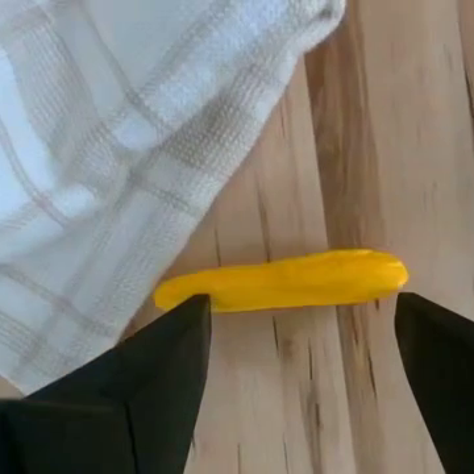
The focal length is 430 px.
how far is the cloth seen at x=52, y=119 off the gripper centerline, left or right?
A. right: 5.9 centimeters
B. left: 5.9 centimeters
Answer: B. left: 5.9 centimeters
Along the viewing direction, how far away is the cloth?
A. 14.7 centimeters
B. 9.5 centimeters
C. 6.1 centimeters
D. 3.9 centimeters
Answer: B. 9.5 centimeters
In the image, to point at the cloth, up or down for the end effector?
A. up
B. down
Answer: A. up
